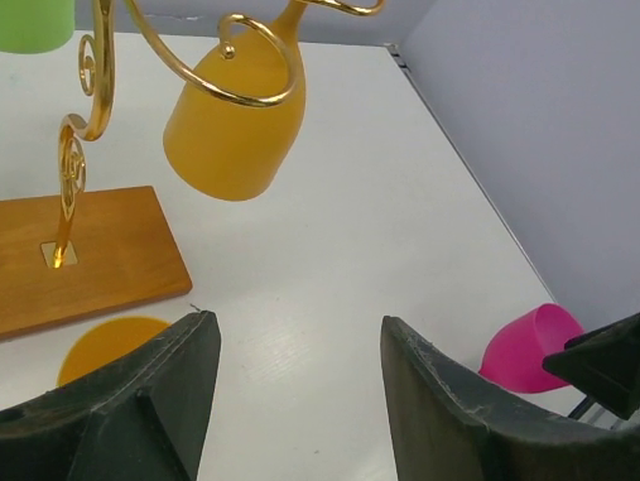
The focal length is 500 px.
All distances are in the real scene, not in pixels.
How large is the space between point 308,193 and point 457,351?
28.5 cm

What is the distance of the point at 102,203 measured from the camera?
1.574 feet

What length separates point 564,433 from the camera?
0.060 metres

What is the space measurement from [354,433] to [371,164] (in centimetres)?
40.5

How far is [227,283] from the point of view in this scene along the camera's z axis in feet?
1.720

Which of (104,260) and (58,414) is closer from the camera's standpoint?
(58,414)

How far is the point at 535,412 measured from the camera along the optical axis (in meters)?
0.077

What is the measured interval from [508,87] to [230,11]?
49.2 cm

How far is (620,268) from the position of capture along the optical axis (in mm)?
800

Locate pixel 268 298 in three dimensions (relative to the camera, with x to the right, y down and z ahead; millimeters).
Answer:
(-57, 64, 540)

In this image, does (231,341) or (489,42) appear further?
(489,42)

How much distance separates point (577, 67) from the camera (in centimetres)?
80.1

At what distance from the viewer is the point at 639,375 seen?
1.194 feet

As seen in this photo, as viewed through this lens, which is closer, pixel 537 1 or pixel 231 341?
pixel 231 341

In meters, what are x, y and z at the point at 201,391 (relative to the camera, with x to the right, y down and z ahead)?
(-0.031, 0.039, 0.126)

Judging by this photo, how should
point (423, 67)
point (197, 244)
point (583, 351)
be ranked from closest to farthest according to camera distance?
point (583, 351), point (197, 244), point (423, 67)

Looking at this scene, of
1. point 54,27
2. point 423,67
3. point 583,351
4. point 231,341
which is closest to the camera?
point 54,27

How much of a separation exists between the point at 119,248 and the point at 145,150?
0.467 feet

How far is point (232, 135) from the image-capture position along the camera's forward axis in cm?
30.3

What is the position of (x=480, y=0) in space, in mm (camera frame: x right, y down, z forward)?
(285, -427, 901)

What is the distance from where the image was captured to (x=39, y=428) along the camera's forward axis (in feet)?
0.202

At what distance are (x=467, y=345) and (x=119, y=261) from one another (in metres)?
0.451

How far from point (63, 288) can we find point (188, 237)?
0.466 feet
